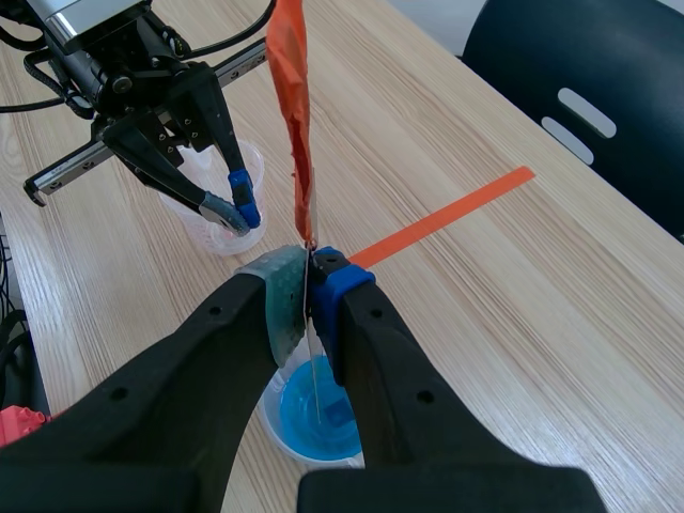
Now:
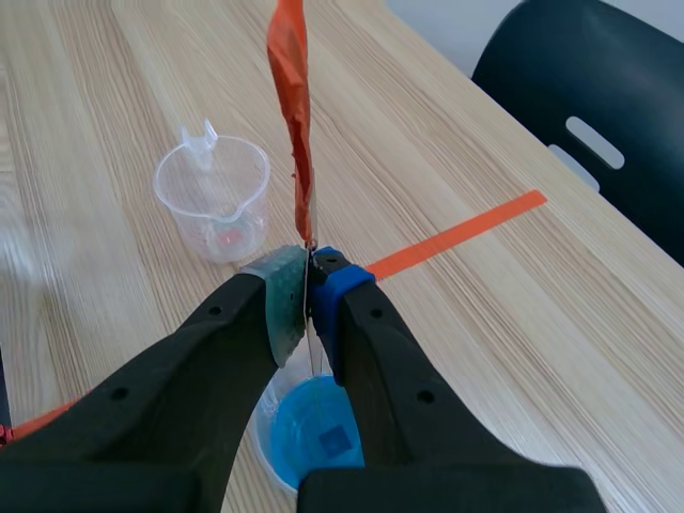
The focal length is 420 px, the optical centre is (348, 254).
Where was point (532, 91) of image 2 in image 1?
[523, 65]
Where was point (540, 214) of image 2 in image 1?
[528, 189]
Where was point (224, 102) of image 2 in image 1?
hidden
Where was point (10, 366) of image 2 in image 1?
[43, 360]
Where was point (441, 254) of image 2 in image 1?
[433, 235]
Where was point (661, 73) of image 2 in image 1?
[649, 39]
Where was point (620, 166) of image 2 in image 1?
[612, 134]
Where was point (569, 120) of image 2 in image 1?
[560, 91]
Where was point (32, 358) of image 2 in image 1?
[62, 352]
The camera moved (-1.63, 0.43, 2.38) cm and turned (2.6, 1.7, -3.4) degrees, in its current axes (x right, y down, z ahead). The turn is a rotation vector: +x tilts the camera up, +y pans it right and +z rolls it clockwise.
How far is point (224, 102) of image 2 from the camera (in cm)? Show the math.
In image 1: hidden, so can't triangulate
Depth ≈ 51.7 cm
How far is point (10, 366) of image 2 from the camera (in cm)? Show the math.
In image 1: (43, 360)
Lens distortion: too large to triangulate
Depth ≈ 33.5 cm
